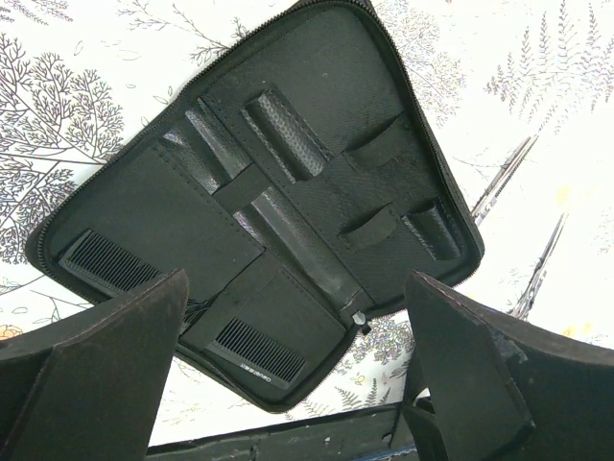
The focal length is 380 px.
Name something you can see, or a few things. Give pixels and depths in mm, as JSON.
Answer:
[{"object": "case", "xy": [289, 125], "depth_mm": 199}]

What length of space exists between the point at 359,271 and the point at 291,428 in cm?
16.7

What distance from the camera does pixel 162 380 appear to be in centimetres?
12.4

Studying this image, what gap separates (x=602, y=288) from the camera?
467 millimetres

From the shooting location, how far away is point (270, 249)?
0.242 m

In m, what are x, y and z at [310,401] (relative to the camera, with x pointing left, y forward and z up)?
(-0.009, 0.326, -0.146)

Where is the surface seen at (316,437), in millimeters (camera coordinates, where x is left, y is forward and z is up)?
(-16, 353, -192)

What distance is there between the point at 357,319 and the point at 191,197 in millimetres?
157

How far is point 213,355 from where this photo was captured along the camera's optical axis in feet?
0.830

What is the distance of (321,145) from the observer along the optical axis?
0.210 metres

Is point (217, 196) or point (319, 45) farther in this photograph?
point (217, 196)

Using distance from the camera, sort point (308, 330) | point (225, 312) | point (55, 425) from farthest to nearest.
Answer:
point (308, 330) > point (225, 312) > point (55, 425)

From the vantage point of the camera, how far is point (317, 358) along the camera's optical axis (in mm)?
296

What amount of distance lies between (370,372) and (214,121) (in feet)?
0.855

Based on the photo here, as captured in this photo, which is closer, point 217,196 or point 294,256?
point 217,196

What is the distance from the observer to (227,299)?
242 mm

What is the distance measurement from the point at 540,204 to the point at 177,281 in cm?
34.9

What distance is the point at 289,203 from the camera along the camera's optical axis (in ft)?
0.757
